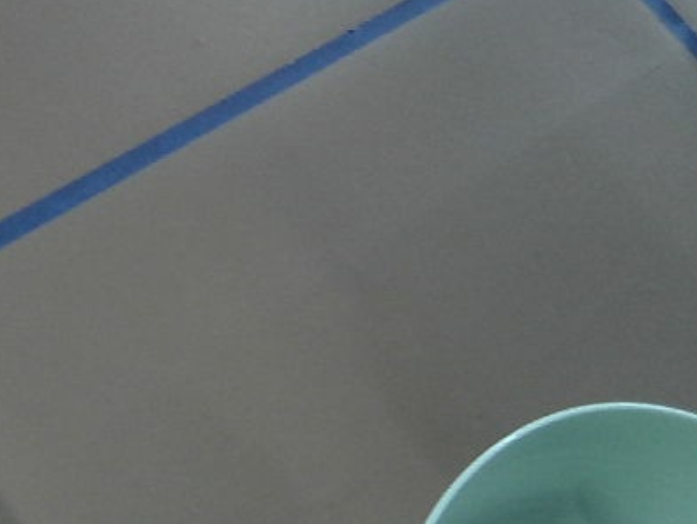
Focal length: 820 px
depth from camera for point [34, 217]
=> About 11.7 inches.
the depth at point [359, 507]?
=> Maybe 11.3 inches.
Under 8 inches from the camera, point [644, 270]?
=> No.
Let me know how far beyond point [253, 254] point [685, 194] sits along the viewing direction.
=> 2.1 inches more distance.
Camera distance of point [263, 374]?
=> Roughly 11.6 inches.
Is point [415, 355] out past 26 inches from the camera?
=> No.
